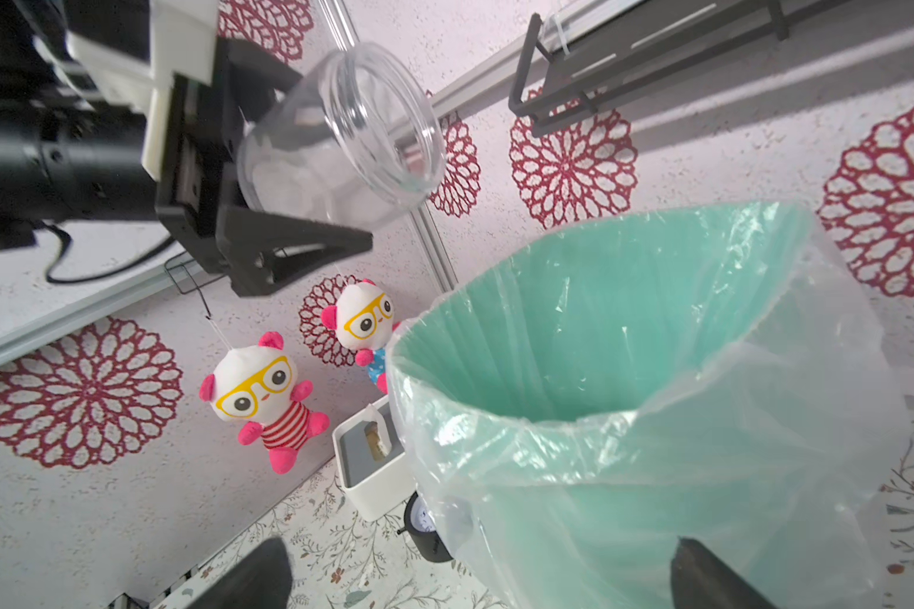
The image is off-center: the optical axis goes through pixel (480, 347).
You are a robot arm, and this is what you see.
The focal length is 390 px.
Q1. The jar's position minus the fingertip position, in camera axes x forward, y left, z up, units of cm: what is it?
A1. (10.4, 7.3, 13.5)

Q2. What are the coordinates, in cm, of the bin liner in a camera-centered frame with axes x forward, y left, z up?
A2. (12.4, -8.3, -2.3)

